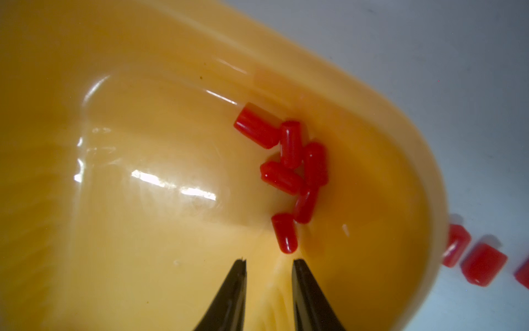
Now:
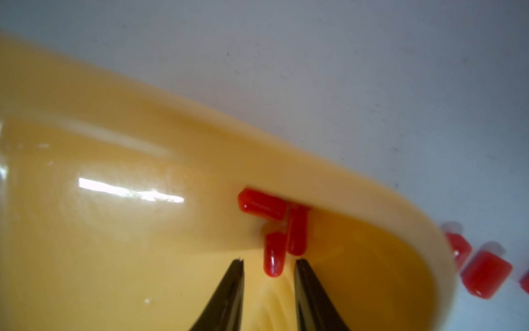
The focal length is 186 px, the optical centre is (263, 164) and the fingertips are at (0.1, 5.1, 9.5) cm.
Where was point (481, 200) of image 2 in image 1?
[480, 195]
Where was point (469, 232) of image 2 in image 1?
[469, 223]
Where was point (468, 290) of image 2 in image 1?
[467, 278]
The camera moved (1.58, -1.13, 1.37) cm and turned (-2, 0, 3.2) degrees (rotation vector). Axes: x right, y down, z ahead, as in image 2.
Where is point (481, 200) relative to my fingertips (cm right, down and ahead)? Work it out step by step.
Match in image 1: (480, 195)
Lens distortion: small
Corrected for the turn = (480, 195) rotated by (2, 0, -3.2) degrees = (480, 176)
Disparity in y = 176 - 200 = -24 px
Pixels from centre = 176 - 164 = 12 px
Depth = (focal length * move down - pixels from centre * move ahead) / disparity = (186 * (-1.13) - 12 * 1.37) / (-24) = (-210.18 - 16.44) / (-24) = -226.62 / (-24) = 9.4 cm
Right of the camera = (x - centre x) * depth / focal length = (481 - 263) * 9.4 / 186 = 11.0 cm
Down from the camera = (y - centre y) * depth / focal length = (200 - 164) * 9.4 / 186 = 1.8 cm
From the fingertips = (right, down, depth) - fingertips = (11.0, 1.8, 9.4) - (0.1, 5.1, 9.5) = (10.9, -3.3, -0.1) cm
Between the fingers? no
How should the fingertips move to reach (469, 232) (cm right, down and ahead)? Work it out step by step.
Match in image 1: (469, 223)
Lens distortion: small
Corrected for the turn = (469, 223) rotated by (2, 0, -3.2) degrees = (470, 205)
Disparity in y = 205 - 232 = -27 px
Pixels from centre = 205 - 164 = 41 px
Depth = (focal length * move down - pixels from centre * move ahead) / disparity = (186 * (-1.13) - 41 * 1.37) / (-27) = (-210.18 - 56.17) / (-27) = -266.35 / (-27) = 9.9 cm
Right of the camera ~ 11.1 cm
Down from the camera ~ 3.3 cm
From the fingertips = (right, down, depth) - fingertips = (11.1, 3.3, 9.9) - (0.1, 5.1, 9.5) = (11.0, -1.8, 0.4) cm
Between the fingers? no
